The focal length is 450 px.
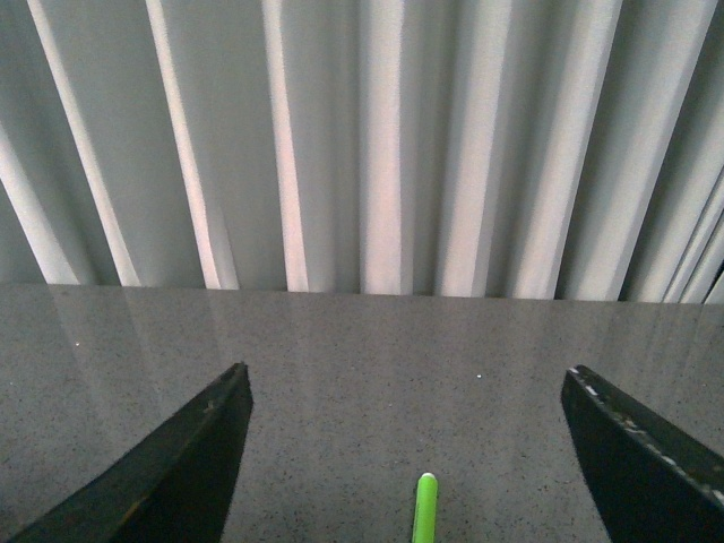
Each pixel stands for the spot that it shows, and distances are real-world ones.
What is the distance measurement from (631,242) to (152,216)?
26.39 inches

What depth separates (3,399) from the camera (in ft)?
1.585

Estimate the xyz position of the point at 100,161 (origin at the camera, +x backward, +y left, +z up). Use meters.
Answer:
(-0.575, 0.338, 0.149)

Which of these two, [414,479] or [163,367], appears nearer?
[414,479]

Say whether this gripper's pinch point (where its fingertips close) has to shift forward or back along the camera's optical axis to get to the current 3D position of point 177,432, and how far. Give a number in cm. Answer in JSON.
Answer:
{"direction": "back", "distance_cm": 2.5}

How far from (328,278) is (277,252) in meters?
0.085

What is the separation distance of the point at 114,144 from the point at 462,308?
1.680ft

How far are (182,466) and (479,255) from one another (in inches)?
23.09

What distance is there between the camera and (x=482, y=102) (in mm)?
520

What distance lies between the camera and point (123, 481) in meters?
0.065

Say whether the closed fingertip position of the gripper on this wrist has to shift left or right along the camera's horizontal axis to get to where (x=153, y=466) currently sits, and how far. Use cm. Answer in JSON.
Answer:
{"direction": "left", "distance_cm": 4.0}

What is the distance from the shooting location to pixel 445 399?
0.472 m

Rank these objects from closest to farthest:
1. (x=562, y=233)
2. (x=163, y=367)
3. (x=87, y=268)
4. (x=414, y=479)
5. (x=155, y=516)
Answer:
1. (x=155, y=516)
2. (x=414, y=479)
3. (x=163, y=367)
4. (x=562, y=233)
5. (x=87, y=268)

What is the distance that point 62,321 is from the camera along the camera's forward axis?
613mm

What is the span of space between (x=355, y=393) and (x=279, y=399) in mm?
80

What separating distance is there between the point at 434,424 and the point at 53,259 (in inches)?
24.48

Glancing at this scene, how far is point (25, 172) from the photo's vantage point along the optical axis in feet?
1.980

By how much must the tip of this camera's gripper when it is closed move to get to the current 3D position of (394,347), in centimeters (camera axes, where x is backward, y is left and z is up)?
(-45.4, -3.1, -6.5)

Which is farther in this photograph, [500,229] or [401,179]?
[500,229]

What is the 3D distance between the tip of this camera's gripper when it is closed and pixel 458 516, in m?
0.316

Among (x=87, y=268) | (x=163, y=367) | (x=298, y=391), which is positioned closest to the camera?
(x=298, y=391)

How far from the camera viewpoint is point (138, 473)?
0.067 meters

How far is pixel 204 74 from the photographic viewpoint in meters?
0.531

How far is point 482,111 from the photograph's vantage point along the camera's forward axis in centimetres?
52.5

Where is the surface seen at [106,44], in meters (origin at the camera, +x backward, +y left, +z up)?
(-0.526, 0.301, 0.274)

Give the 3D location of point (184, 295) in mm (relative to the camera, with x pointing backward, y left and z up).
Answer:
(-669, 264, -28)
